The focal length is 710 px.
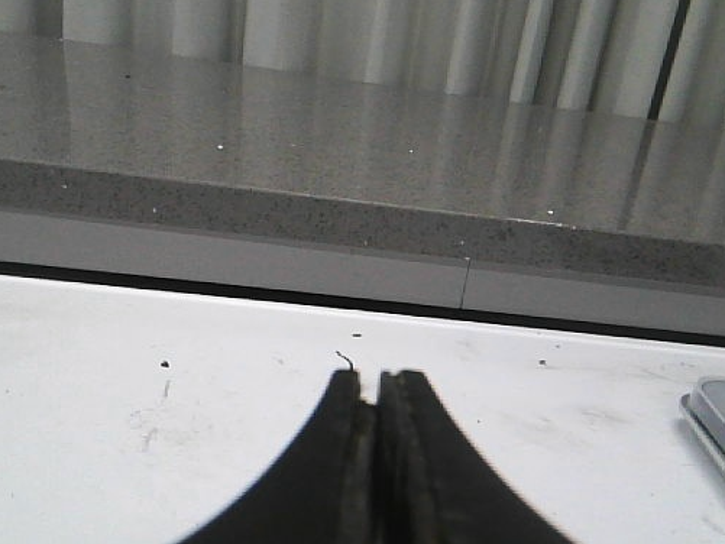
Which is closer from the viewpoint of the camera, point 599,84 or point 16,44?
point 16,44

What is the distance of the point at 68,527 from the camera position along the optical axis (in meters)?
0.35

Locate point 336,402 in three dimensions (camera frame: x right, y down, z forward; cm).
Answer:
(-0.4, 2.0, 11.0)

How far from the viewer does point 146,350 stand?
0.50 metres

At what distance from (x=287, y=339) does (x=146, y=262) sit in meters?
0.14

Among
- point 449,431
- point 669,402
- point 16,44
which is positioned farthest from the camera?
point 16,44

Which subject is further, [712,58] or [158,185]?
[712,58]

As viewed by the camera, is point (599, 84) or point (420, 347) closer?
point (420, 347)

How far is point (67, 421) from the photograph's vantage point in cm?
42.0

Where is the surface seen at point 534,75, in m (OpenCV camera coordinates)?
(0.256, -0.292, 1.046)

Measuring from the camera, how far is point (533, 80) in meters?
1.05

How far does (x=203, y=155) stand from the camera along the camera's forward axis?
62.0 centimetres

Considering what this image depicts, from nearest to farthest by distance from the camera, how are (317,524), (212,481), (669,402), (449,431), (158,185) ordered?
(317,524)
(449,431)
(212,481)
(669,402)
(158,185)

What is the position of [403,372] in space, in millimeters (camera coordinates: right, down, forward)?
(7, 17, 121)

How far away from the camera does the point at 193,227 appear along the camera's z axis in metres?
0.57

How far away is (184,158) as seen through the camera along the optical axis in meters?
0.60

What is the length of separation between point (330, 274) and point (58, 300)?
0.21 metres

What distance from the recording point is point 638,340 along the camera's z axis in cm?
61.0

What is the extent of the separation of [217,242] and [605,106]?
801 millimetres

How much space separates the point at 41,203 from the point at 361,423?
0.52m

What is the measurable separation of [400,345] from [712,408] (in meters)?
0.22

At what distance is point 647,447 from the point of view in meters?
0.46

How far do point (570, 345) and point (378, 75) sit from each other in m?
0.65
